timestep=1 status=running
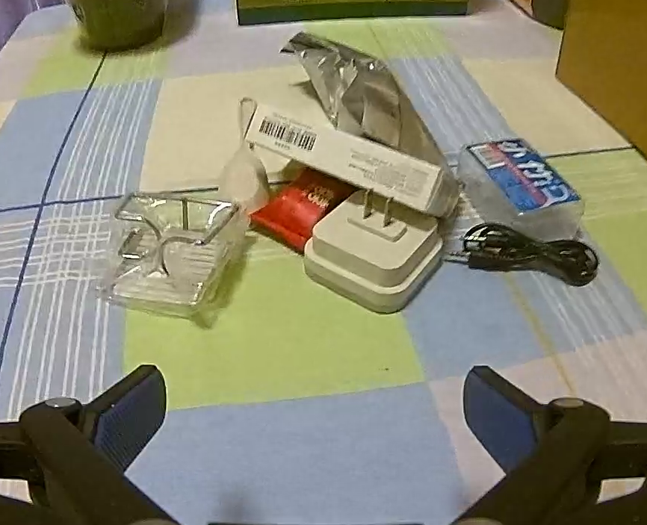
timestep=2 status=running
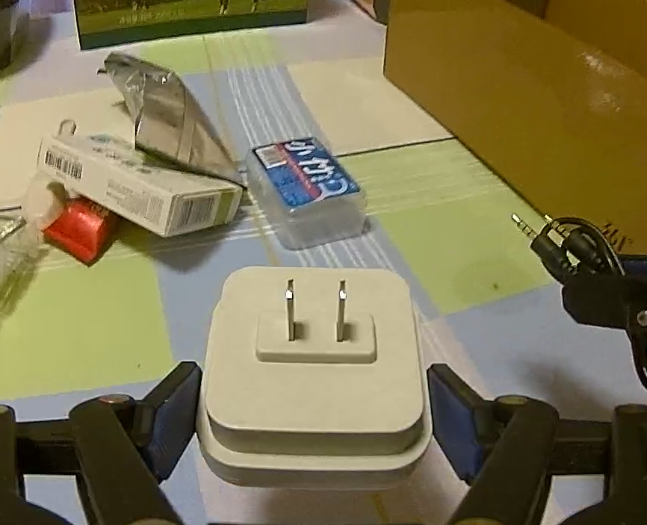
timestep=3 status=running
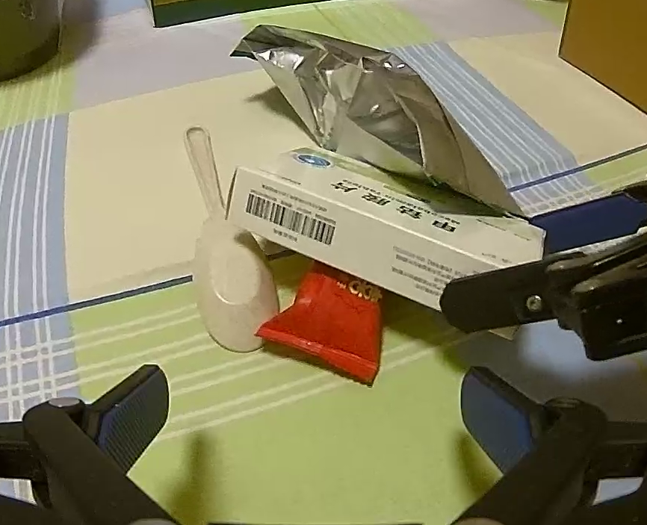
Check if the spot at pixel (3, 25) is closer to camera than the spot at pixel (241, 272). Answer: No
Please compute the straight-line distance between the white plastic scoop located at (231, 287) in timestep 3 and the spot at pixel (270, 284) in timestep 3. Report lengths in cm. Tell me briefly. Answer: Somewhere around 1.5 cm.
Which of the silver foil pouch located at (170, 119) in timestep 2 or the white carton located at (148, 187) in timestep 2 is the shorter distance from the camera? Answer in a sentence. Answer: I'd say the white carton.
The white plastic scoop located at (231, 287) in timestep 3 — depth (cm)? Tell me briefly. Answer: Roughly 22.3 cm.
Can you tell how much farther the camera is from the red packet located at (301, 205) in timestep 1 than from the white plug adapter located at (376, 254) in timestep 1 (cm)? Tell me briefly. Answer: Looks like 4.6 cm.
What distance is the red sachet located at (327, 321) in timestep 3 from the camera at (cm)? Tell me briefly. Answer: 21.1 cm from the camera.
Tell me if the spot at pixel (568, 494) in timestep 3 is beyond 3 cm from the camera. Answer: Yes
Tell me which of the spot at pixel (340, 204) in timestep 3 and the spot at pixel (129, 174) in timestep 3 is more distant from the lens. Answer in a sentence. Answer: The spot at pixel (129, 174) in timestep 3 sits farther back.
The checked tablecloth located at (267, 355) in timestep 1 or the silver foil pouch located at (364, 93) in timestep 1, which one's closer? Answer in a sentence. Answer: It looks like the checked tablecloth is nearer.
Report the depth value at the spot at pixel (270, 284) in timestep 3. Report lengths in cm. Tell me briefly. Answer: Approximately 22.5 cm.
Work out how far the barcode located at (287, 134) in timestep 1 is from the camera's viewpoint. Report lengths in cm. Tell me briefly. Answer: Depth: 32.1 cm.
